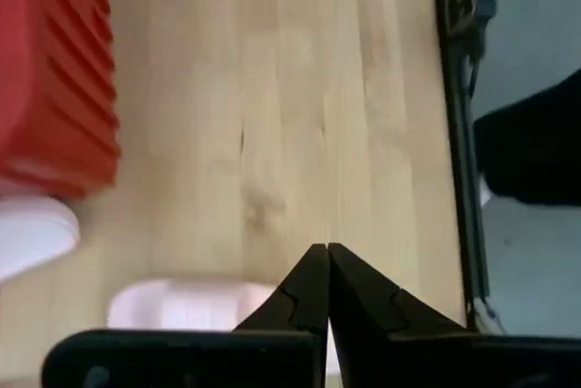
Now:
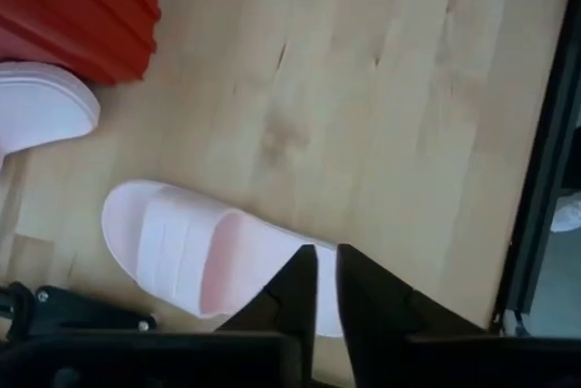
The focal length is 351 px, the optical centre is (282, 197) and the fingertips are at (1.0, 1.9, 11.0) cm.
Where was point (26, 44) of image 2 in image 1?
[13, 184]
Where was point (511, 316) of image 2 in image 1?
[479, 302]
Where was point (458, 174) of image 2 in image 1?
[408, 206]
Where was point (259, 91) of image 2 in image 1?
[230, 173]
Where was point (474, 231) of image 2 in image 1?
[433, 247]
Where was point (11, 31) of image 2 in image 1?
[7, 178]
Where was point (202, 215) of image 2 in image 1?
[220, 298]
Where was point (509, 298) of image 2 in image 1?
[473, 290]
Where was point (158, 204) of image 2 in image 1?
[173, 299]
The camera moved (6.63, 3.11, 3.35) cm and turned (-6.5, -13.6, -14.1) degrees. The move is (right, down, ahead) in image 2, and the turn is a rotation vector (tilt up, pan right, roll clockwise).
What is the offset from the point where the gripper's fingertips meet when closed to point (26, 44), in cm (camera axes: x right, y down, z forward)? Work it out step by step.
Same point in image 1: (13, 184)
Lens distortion: small
Corrected for the turn = (13, 184) rotated by (6.5, 13.6, 14.1) degrees = (137, 100)
Disparity in x = 137 - 26 = 111 px
Pixels from centre = 137 - 282 = -145 px
Depth = (focal length * move right - pixels from centre * move ahead) / disparity = (351 * 6.63 - (-145) * 3.35) / 111 = (2327.13 - (-485.75)) / 111 = 2812.88 / 111 = 25.3 cm
Right of the camera ≈ -18.8 cm
Down from the camera ≈ -11.2 cm
Offset = (right, down, depth) - fingertips = (-18.8, -11.2, 25.3) - (1.0, 1.9, 11.0) = (-19.8, -13.1, 14.3) cm
Is that point where the fingertips would close? no
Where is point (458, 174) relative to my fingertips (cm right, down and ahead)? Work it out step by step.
Same point in image 1: (408, 206)
Lens distortion: small
Corrected for the turn = (408, 206) rotated by (6.5, 13.6, 14.1) degrees = (510, 210)
Disparity in x = 510 - 458 = 52 px
Pixels from centre = 510 - 282 = 228 px
Depth = (focal length * move right - pixels from centre * move ahead) / disparity = (351 * 6.63 - 228 * 3.35) / 52 = (2327.13 - 763.8) / 52 = 1563.33 / 52 = 30.1 cm
Right of the camera = (x - centre x) * depth / focal length = (458 - 282) * 30.1 / 351 = 15.1 cm
Down from the camera = (y - centre y) * depth / focal length = (174 - 197) * 30.1 / 351 = -2.0 cm
Offset = (right, down, depth) - fingertips = (15.1, -2.0, 30.1) - (1.0, 1.9, 11.0) = (14.1, -3.9, 19.1) cm
Is that point where the fingertips would close? no
